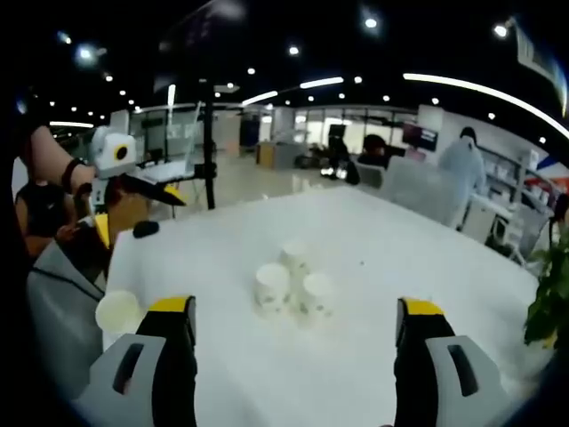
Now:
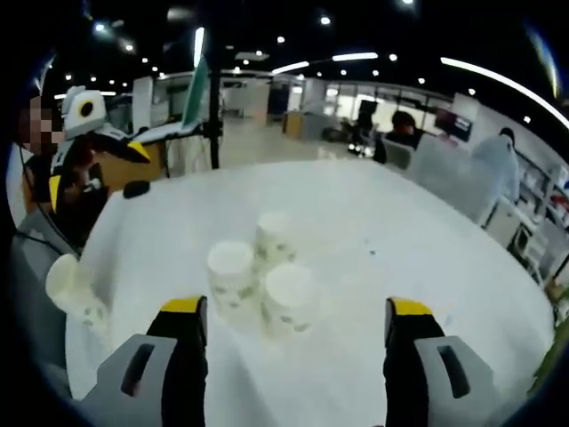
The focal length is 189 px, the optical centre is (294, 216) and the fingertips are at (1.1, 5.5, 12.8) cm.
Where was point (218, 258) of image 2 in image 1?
[265, 274]
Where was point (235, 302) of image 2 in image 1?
[279, 308]
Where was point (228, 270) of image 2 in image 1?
[274, 283]
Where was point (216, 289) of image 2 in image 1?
[266, 298]
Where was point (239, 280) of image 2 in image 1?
[283, 289]
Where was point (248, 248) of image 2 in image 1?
[284, 266]
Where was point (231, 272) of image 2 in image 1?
[277, 284]
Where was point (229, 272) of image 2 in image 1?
[276, 284]
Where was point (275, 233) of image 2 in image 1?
[296, 255]
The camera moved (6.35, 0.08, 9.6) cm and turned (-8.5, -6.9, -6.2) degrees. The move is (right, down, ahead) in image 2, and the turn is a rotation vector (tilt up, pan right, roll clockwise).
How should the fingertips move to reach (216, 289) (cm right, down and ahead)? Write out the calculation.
Match in image 1: (266, 298)
Lens distortion: too large to triangulate
Depth ~ 17.9 cm
Right of the camera ~ -8.3 cm
Down from the camera ~ 7.7 cm
Offset = (right, down, depth) - fingertips = (-8.3, 7.7, 17.9) - (1.1, 5.5, 12.8) = (-9.4, 2.2, 5.1) cm
Would the fingertips close on that exact spot? no
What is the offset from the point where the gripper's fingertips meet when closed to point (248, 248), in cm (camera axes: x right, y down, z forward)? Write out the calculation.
Match in image 1: (284, 266)
Lens distortion: small
Without the rotation = (284, 266) rotated by (8.5, 6.9, 6.2) degrees = (303, 237)
Shift in x = 303 - 248 = 55 px
Pixels from centre = 303 - 294 = 9 px
Depth = (focal length * move right - pixels from centre * move ahead) / shift = (189 * 6.35 - 9 * 9.6) / 55 = (1200.15 - 86.4) / 55 = 1113.75 / 55 = 20.2 cm
Right of the camera = (x - centre x) * depth / focal length = (248 - 294) * 20.2 / 189 = -4.9 cm
Down from the camera = (y - centre y) * depth / focal length = (248 - 216) * 20.2 / 189 = 3.4 cm
Offset = (right, down, depth) - fingertips = (-4.9, 3.4, 20.2) - (1.1, 5.5, 12.8) = (-6.0, -2.1, 7.4) cm
Would the fingertips close on that exact spot? no
